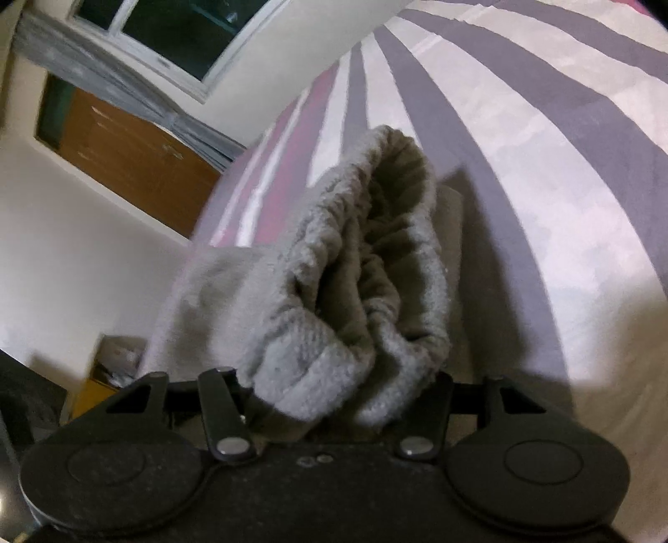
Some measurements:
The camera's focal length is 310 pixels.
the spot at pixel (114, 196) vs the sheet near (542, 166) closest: The sheet near (542, 166)
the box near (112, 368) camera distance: 1576 mm
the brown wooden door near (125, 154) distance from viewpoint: 1893 mm
